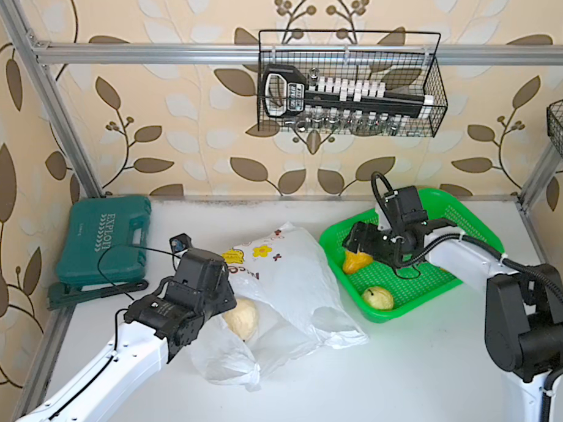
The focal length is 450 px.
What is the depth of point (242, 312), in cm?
94.5
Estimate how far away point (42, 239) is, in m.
1.026
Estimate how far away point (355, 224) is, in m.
0.957
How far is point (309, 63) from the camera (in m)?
0.941
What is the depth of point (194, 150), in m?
1.152
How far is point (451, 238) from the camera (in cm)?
70.8
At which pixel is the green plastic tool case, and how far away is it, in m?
(104, 241), 1.082 m
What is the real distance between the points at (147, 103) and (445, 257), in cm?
75.7
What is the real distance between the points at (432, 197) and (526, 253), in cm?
28.1
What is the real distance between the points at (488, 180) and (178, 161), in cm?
83.3
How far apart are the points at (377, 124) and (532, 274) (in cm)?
44.7
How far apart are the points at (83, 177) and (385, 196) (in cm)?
80.5
